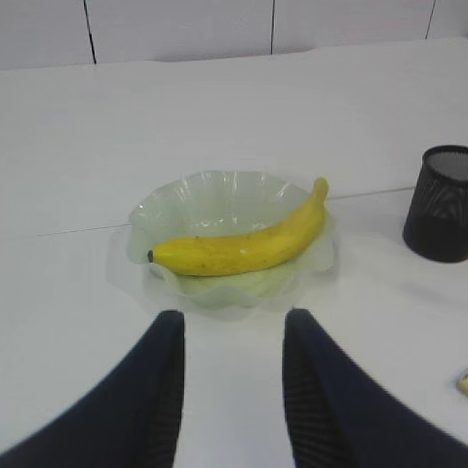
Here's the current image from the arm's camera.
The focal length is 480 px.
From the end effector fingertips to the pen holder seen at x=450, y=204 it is 44 cm.
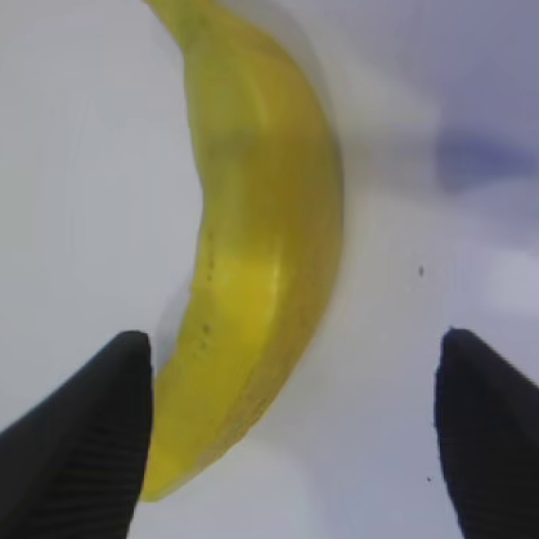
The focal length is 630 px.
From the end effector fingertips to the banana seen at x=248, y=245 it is 4 cm.
